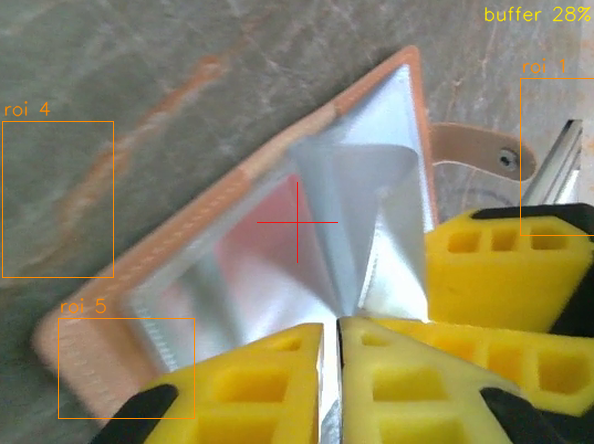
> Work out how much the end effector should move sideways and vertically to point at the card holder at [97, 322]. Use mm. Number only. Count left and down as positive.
+47, -8
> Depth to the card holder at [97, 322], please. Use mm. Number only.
87
